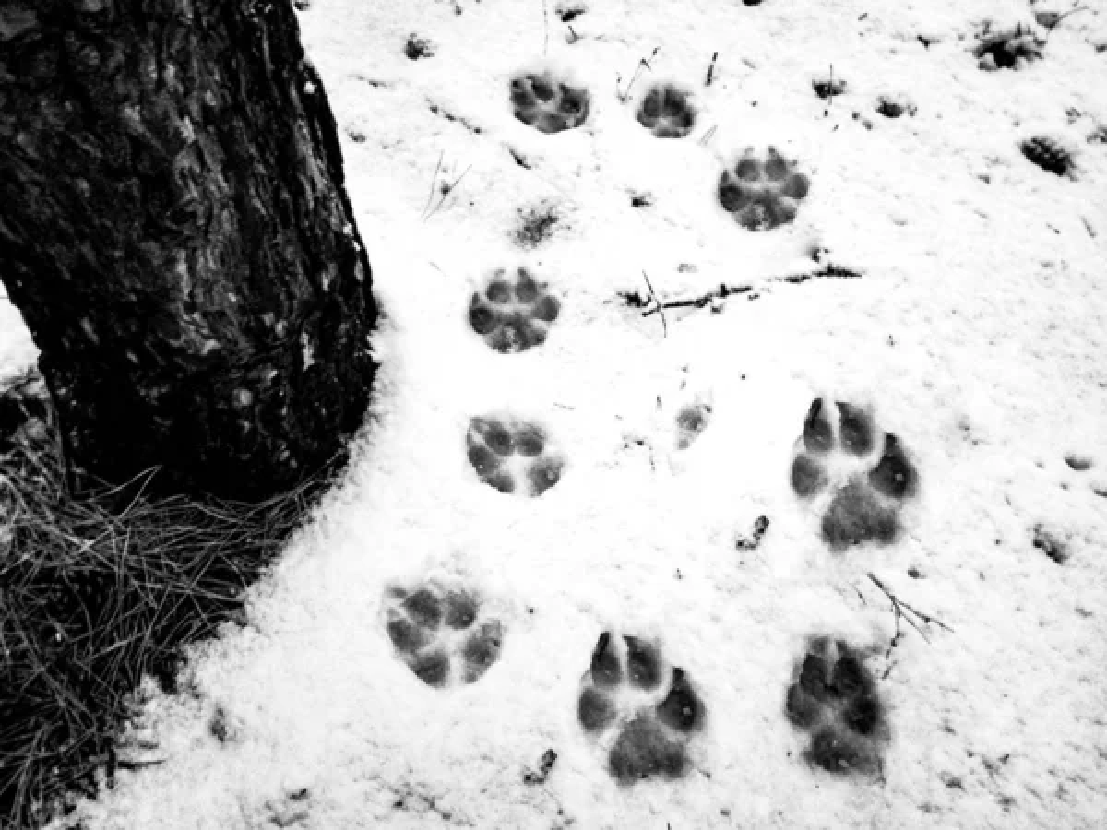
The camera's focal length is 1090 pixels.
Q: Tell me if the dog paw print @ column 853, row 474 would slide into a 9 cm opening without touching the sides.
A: yes
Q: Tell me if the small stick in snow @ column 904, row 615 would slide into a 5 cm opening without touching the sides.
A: yes
